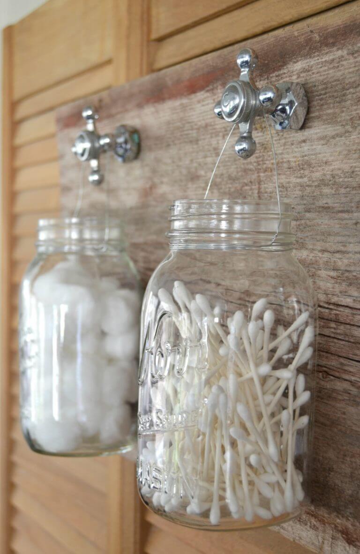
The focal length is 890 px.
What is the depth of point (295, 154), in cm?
52.6
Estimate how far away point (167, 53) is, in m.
0.638
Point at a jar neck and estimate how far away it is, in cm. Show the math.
Position in the image: (230, 225)
Endpoints: (171, 223), (289, 226)
Size in the image = sqrt((289 - 171)^2 + (226 - 223)^2) = 118 px
Real size ≈ 6.6 cm
Depth = focal length * real size / size in the image = 890 * 6.6 / 118 = 49.8 cm
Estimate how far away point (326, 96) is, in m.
0.505
